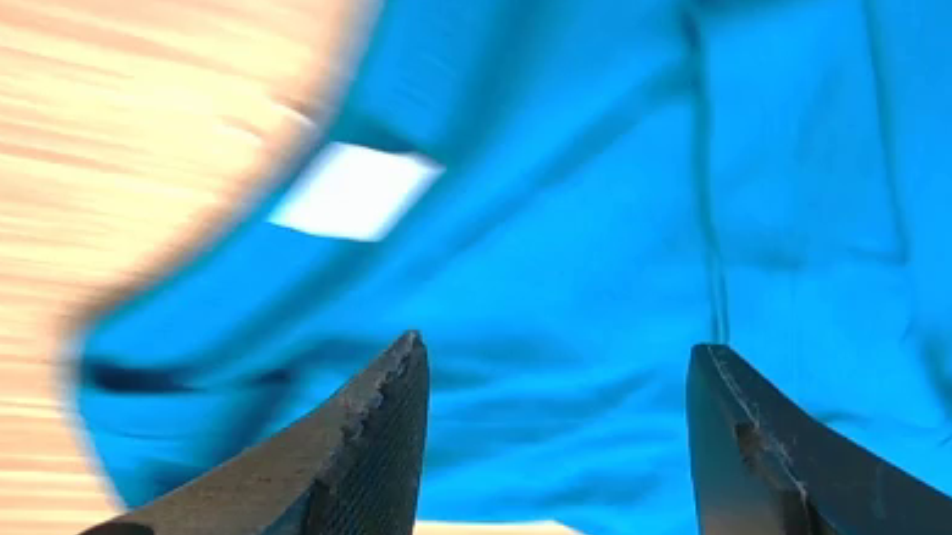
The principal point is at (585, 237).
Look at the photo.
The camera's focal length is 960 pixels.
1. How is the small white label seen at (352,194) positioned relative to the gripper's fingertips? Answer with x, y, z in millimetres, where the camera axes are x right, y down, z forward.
(-45, -27, 48)
